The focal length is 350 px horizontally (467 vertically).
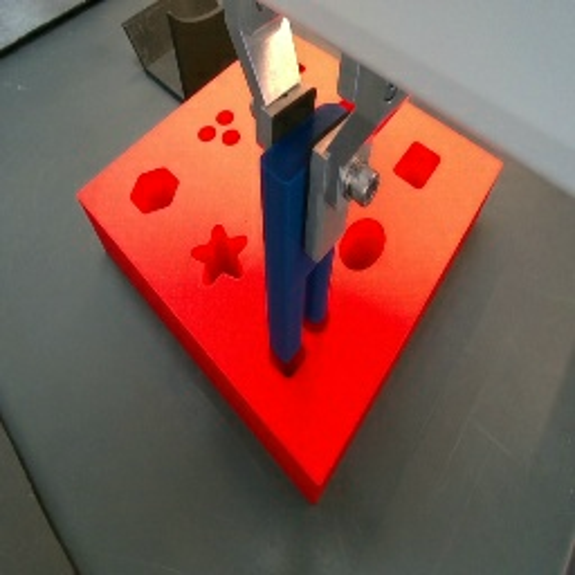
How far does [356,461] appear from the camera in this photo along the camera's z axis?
224 millimetres

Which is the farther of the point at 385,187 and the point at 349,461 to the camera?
the point at 385,187

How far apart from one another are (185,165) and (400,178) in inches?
6.67

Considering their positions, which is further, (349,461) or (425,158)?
(425,158)

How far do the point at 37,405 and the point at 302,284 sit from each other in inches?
8.18

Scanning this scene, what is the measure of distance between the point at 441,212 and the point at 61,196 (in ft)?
1.071

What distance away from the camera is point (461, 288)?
0.904 feet

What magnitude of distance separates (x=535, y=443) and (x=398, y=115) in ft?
0.670

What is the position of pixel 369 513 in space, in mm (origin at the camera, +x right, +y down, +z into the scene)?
(54, 101, 211)

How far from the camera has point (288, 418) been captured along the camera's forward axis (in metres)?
0.187

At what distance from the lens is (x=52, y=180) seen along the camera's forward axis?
0.334 m

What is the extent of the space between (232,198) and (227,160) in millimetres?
30

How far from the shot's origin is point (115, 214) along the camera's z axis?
0.810ft

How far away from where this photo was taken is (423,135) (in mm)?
277

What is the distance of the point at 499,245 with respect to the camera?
0.960ft

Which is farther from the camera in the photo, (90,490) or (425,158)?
(425,158)

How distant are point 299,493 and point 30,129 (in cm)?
38.3

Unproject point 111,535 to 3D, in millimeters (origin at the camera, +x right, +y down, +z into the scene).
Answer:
(-101, 110, 208)

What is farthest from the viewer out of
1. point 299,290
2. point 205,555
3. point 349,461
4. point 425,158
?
point 425,158

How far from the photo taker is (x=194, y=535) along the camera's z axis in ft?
0.682

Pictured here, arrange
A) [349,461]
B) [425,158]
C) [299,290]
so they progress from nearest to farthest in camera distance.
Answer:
[299,290] < [349,461] < [425,158]

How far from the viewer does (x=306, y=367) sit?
198 mm

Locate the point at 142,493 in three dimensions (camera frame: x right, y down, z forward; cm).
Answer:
(-8.6, 9.5, 21.8)
